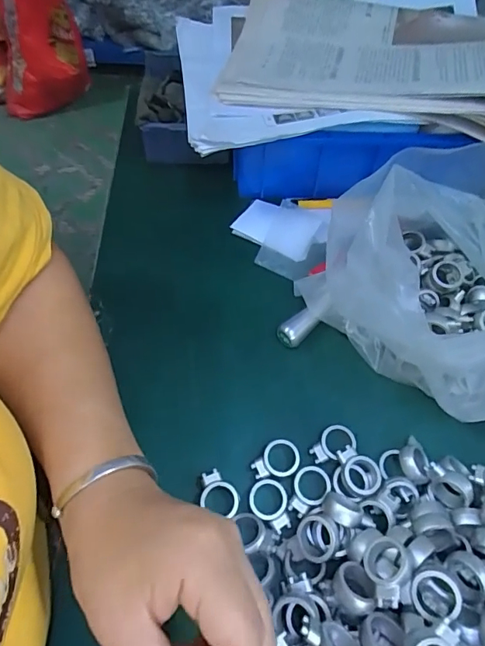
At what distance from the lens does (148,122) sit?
1.465ft

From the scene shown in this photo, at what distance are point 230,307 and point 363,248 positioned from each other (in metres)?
0.129

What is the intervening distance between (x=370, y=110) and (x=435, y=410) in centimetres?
25.7

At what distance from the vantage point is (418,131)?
392mm

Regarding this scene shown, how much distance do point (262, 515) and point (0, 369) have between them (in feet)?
0.613

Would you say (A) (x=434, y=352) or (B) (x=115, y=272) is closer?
(A) (x=434, y=352)

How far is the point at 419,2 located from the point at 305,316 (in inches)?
14.93

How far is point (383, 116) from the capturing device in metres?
0.373

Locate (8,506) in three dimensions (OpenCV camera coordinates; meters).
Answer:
(-0.101, 0.079, 0.206)

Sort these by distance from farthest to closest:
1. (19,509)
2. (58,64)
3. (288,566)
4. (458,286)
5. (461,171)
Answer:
1. (58,64)
2. (458,286)
3. (461,171)
4. (288,566)
5. (19,509)

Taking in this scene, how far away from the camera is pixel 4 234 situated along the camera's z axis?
25.0cm

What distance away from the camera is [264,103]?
1.304 ft

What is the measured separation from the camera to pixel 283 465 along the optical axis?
321mm

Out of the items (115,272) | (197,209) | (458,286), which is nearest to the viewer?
(458,286)

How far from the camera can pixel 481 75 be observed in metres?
0.358

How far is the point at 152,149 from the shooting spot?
0.481m

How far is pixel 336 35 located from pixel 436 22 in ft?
0.350

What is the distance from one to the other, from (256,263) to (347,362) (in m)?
0.122

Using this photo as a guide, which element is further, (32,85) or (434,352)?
(32,85)

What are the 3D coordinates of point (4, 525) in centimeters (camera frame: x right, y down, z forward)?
(-10.0, 8.5, 20.1)

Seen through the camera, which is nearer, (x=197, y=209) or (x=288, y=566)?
(x=288, y=566)

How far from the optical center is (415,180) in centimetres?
33.3

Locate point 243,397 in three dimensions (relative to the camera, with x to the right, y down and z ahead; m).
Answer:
(0.001, 0.057, 0.352)
